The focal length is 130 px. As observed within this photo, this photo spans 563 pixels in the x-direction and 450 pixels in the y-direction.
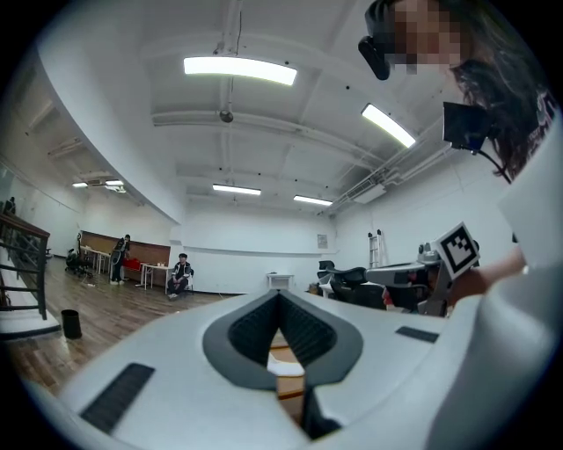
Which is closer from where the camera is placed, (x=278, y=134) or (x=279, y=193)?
(x=278, y=134)

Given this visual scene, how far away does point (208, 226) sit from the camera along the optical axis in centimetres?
414.3

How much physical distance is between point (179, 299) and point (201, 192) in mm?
3260

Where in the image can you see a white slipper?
[285,369]

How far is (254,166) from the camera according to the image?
10.756ft

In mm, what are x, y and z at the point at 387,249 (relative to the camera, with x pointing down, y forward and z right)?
(658, 3076, 2975)

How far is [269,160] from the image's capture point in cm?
309.5

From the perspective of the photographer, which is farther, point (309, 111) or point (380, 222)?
point (380, 222)

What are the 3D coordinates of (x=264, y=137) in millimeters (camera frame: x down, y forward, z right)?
(-1709, 2289, -307)

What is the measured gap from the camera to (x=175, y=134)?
2.06 m

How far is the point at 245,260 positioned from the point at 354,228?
3.94m

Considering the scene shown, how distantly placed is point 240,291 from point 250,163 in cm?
385.7

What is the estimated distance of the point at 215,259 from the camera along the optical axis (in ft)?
13.17

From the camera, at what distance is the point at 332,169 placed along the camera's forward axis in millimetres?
3300

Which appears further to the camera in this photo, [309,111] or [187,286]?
[187,286]

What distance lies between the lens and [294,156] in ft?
9.82

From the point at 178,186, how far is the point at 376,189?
5.51m

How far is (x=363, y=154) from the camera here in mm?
2730
